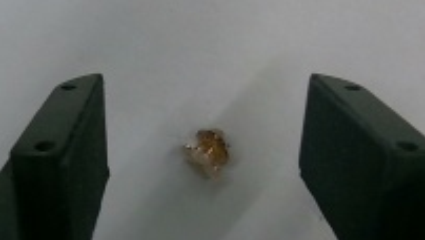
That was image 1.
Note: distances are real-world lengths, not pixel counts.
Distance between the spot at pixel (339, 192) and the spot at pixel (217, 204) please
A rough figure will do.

47 millimeters

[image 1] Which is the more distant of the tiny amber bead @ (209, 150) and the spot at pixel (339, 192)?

the tiny amber bead @ (209, 150)

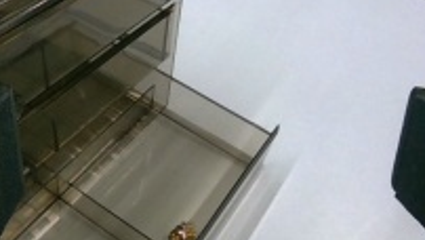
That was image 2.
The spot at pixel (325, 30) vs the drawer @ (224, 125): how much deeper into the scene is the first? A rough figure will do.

104 millimeters

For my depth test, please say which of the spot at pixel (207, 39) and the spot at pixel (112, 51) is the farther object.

the spot at pixel (207, 39)

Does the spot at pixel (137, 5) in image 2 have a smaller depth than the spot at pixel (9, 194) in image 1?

no

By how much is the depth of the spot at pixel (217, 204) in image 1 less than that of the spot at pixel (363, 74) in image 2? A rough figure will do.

170 millimeters

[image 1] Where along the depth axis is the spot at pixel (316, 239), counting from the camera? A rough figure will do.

132 millimeters

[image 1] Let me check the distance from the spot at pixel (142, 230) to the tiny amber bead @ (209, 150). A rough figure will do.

32 millimeters

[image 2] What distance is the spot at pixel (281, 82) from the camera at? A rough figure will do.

285 millimeters

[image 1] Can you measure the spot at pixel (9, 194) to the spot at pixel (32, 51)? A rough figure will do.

74 millimeters

